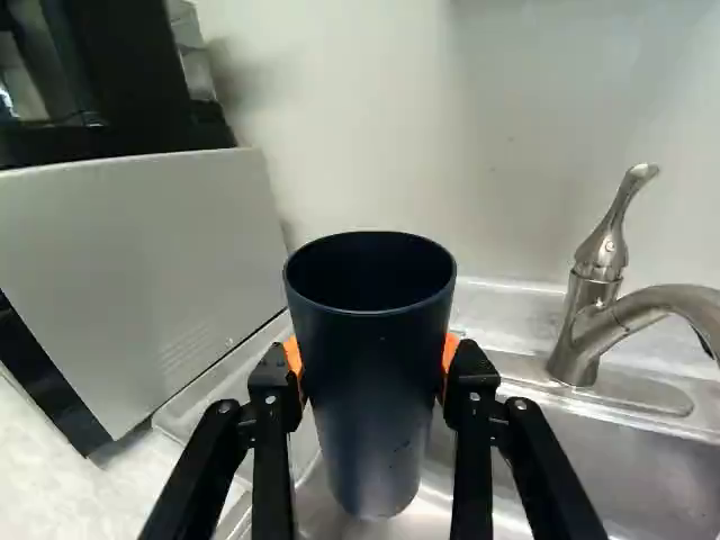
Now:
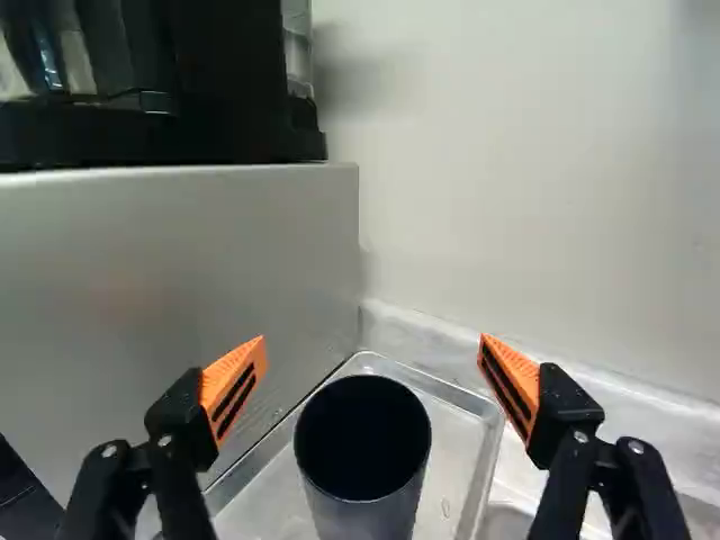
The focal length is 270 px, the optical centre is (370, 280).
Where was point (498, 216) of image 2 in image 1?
[372, 175]
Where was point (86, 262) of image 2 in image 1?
[64, 219]
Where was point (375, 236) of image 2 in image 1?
[293, 207]
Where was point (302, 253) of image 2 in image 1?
[222, 217]
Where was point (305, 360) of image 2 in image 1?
[244, 304]
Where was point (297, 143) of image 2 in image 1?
[206, 136]
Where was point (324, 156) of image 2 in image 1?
[233, 144]
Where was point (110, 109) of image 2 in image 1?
[64, 126]
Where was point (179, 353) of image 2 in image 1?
[135, 285]
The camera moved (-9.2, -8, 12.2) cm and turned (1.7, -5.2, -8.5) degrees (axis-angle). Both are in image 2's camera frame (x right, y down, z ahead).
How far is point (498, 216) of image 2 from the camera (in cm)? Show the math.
Match in image 1: (372, 175)
Lens distortion: small
With the camera's turn undone = (372, 175) rotated by (-1.7, 5.2, 8.5) degrees = (411, 187)
Shift in x = 411 - 498 = -87 px
Pixels from centre = 411 - 370 = 41 px
Depth = (focal length * move right - pixels from centre * move ahead) / shift = (270 * (-9.2) - 41 * 12.2) / (-87) = (-2484 - 500.2) / (-87) = -2984.2 / (-87) = 34.3 cm
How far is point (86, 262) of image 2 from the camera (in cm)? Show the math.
Match in image 1: (64, 219)
Lens distortion: too large to triangulate
Estimated depth ~ 15.1 cm
